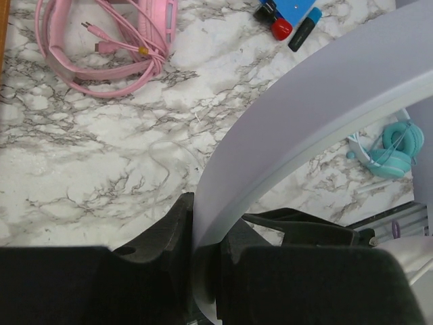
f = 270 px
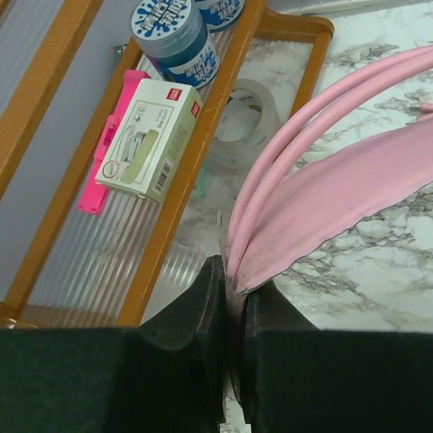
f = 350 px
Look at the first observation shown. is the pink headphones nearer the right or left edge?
Left.

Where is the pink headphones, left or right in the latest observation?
Right.

